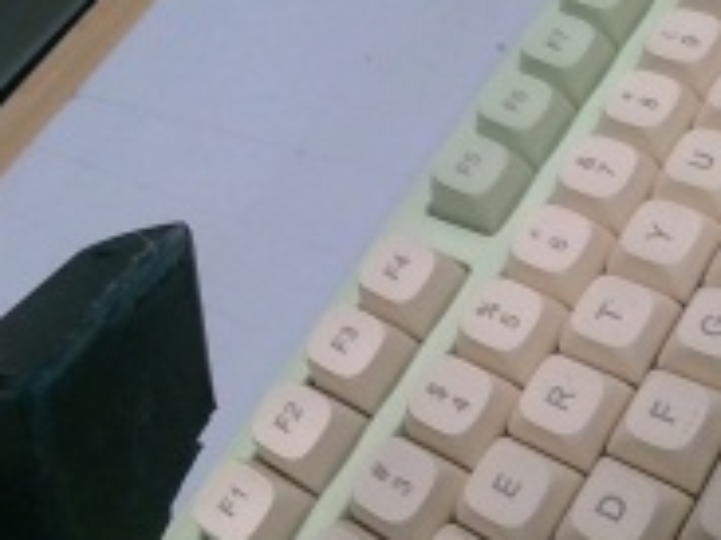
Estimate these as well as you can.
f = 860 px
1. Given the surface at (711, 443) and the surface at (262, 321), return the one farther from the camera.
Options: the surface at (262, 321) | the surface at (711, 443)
the surface at (262, 321)
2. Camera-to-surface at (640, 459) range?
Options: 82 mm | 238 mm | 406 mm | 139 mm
139 mm
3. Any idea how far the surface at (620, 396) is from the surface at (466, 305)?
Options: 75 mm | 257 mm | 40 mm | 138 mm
40 mm
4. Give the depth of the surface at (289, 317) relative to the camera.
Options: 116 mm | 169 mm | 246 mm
246 mm
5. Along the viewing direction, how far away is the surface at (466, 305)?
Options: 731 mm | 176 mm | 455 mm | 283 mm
176 mm
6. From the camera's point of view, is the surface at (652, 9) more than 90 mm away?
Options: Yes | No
Yes
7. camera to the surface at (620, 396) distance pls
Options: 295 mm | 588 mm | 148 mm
148 mm
